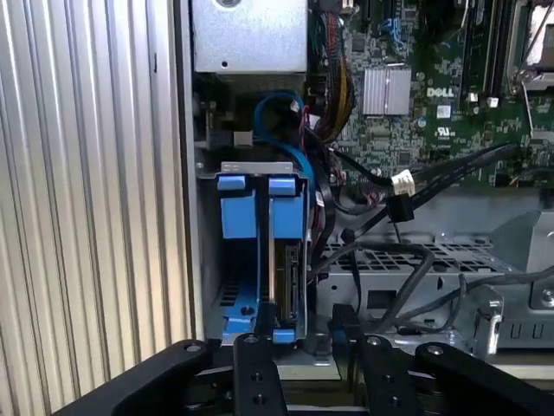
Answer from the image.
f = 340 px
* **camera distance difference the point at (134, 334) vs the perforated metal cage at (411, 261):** 9 cm
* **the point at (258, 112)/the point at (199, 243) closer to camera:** the point at (199, 243)
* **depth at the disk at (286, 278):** 23 cm
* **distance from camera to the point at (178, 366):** 10 cm
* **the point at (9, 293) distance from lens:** 39 cm
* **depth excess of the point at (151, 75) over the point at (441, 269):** 6 cm
